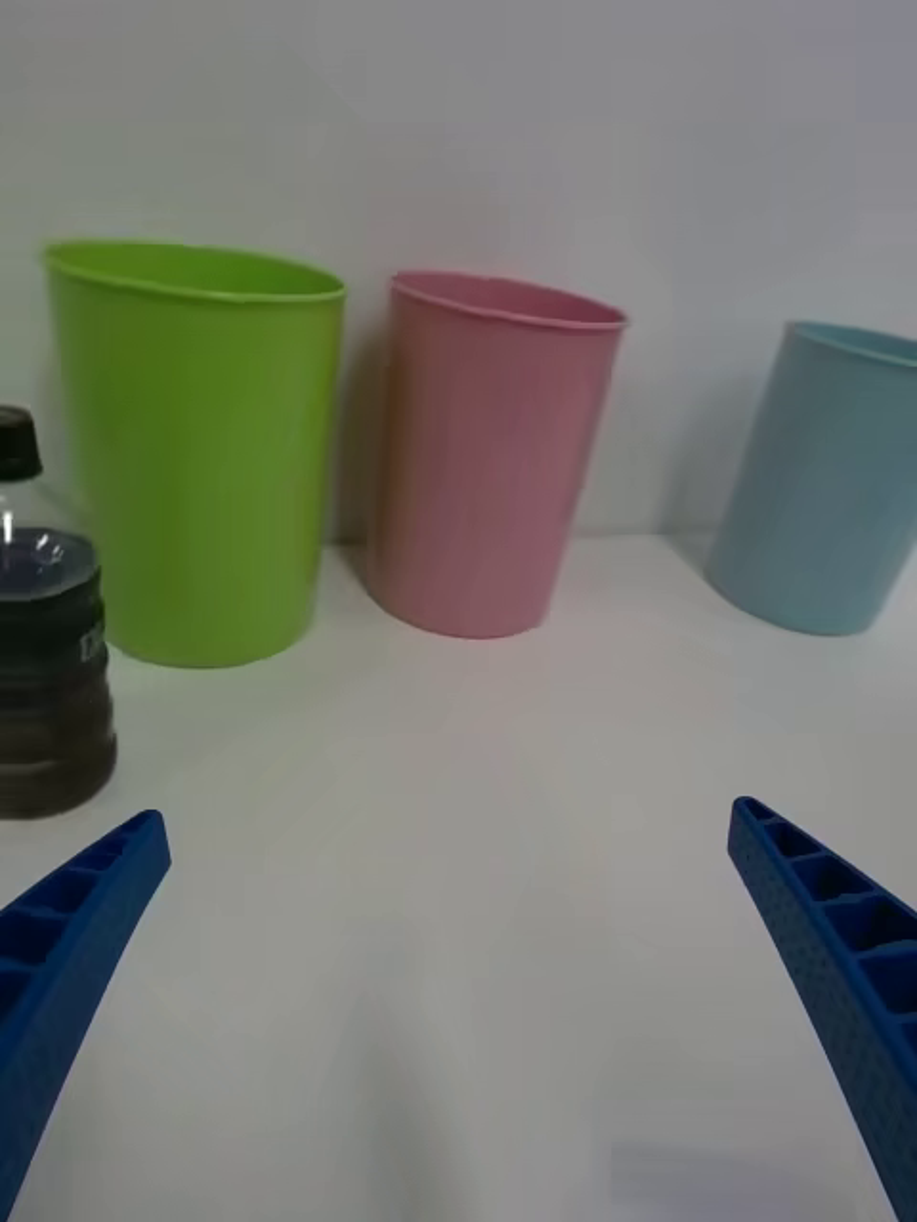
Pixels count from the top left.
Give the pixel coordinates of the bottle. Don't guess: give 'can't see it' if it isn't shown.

x=42, y=631

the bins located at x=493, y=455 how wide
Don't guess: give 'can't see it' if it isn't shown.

0.152 m

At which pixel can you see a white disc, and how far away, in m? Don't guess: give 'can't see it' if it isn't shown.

can't see it

